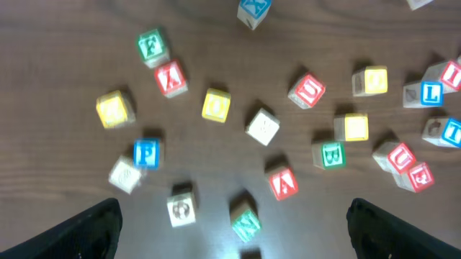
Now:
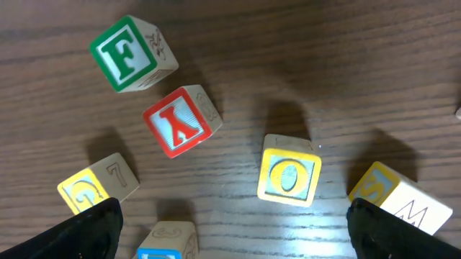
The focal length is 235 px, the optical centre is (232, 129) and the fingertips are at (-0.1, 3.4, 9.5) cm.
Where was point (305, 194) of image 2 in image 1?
[222, 116]
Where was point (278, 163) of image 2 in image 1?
[212, 101]
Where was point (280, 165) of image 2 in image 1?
[213, 102]
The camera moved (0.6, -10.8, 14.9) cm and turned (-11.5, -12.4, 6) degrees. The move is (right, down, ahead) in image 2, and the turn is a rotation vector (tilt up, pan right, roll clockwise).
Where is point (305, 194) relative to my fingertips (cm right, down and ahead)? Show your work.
In image 1: (222, 116)
Lens distortion: small
Corrected for the turn = (222, 116) rotated by (11.5, 12.4, -6) degrees = (270, 65)
Disparity in y = 65 − 194 = -129 px
Pixels from centre = 65 − 129 = -64 px
Depth = (focal length × move down − pixels from centre × move ahead) ÷ disparity = (235 × (-10.8) − (-64) × 14.9) ÷ (-129) = (-2538 − (-953.6)) ÷ (-129) = -1584.4 ÷ (-129) = 12.3 cm
Right of the camera = (x − centre x) × depth ÷ focal length = (305 − 232) × 12.3 ÷ 235 = 3.8 cm
Down from the camera = (y − centre y) × depth ÷ focal length = (194 − 129) × 12.3 ÷ 235 = 3.4 cm
Offset = (right, down, depth) − fingertips = (3.8, 3.4, 12.3) − (-0.1, 3.4, 9.5) = (3.9, 0.0, 2.8) cm
Between the fingers? no
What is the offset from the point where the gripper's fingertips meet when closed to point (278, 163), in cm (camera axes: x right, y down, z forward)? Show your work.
In image 1: (212, 101)
Lens distortion: small
Corrected for the turn = (212, 101) rotated by (11.5, 12.4, -6) degrees = (258, 51)
Disparity in y = 51 − 163 = -112 px
Pixels from centre = 51 − 129 = -78 px
Depth = (focal length × move down − pixels from centre × move ahead) ÷ disparity = (235 × (-10.8) − (-78) × 14.9) ÷ (-112) = (-2538 − (-1162.2)) ÷ (-112) = -1375.8 ÷ (-112) = 12.3 cm
Right of the camera = (x − centre x) × depth ÷ focal length = (278 − 232) × 12.3 ÷ 235 = 2.4 cm
Down from the camera = (y − centre y) × depth ÷ focal length = (163 − 129) × 12.3 ÷ 235 = 1.8 cm
Offset = (right, down, depth) − fingertips = (2.4, 1.8, 12.3) − (-0.1, 3.4, 9.5) = (2.5, -1.6, 2.8) cm
Between the fingers? no
